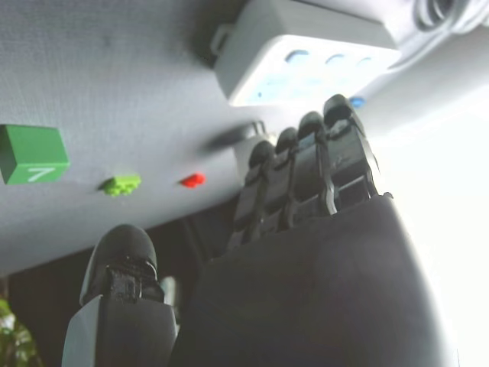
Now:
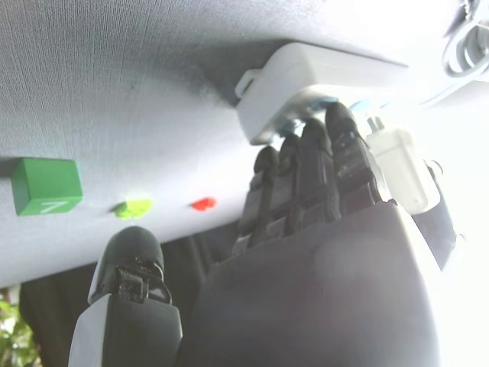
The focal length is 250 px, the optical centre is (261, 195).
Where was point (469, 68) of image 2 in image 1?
[438, 20]
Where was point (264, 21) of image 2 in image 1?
out of view
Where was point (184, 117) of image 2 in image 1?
[162, 78]
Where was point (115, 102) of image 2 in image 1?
[92, 61]
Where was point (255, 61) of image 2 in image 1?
[227, 12]
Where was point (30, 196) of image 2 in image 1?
[16, 161]
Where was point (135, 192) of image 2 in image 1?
[122, 167]
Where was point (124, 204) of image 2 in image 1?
[112, 180]
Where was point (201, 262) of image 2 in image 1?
[195, 243]
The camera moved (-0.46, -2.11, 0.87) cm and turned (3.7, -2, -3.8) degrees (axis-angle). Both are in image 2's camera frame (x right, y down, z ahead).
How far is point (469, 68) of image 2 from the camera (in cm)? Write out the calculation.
Match in image 1: (438, 20)
Lens distortion: small
Without the rotation = (438, 20) rotated by (-3.7, 2, 3.8) degrees = (454, 51)
Disparity in y = 51 − 68 = -17 px
Pixels from centre = 51 − 195 = -144 px
Depth = (focal length × move down − pixels from centre × move ahead) ÷ disparity = (250 × (-2.11) − (-144) × 0.87) ÷ (-17) = (-527.5 − (-125.28)) ÷ (-17) = -402.22 ÷ (-17) = 23.7 cm
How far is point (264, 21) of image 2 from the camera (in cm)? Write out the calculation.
Match in image 1: out of view, so can't triangulate
Depth by eye ≈ 12.9 cm
